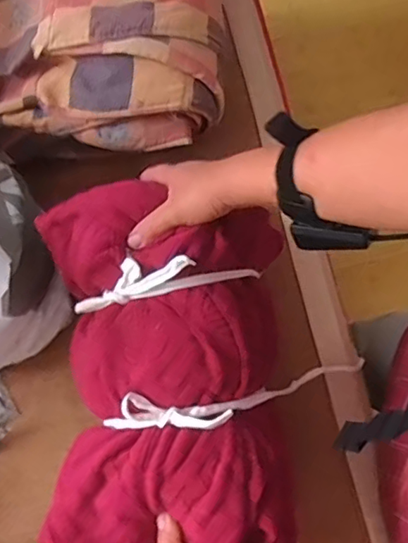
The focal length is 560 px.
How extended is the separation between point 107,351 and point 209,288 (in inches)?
4.36

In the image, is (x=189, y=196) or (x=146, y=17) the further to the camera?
(x=146, y=17)

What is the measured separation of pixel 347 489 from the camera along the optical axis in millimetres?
697

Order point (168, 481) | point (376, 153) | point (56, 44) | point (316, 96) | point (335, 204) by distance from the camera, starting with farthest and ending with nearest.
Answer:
point (316, 96) → point (56, 44) → point (168, 481) → point (335, 204) → point (376, 153)

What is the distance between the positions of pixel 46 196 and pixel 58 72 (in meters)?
0.18

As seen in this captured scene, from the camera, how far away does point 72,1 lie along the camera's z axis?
0.65m

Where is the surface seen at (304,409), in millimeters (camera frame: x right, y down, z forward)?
(131, 181, 727)

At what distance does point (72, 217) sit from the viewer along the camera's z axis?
53.3cm

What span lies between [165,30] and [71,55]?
108 millimetres

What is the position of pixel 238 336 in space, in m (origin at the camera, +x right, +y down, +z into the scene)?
(0.032, 0.060, 0.518)

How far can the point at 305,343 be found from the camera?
2.278ft

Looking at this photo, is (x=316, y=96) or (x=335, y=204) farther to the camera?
(x=316, y=96)

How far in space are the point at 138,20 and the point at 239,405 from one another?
42.7 centimetres

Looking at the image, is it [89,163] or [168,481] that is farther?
[89,163]

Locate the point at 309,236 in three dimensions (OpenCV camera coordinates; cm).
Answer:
(9.1, -3.0, 48.0)

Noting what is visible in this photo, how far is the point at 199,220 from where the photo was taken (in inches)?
20.07

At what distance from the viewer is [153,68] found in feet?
2.06

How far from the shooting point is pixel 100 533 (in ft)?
1.57

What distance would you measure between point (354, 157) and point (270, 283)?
27.9 centimetres

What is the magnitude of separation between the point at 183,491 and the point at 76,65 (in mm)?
466

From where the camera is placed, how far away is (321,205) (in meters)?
0.42

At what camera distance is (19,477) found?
26.06 inches

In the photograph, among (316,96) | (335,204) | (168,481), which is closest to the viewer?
(335,204)
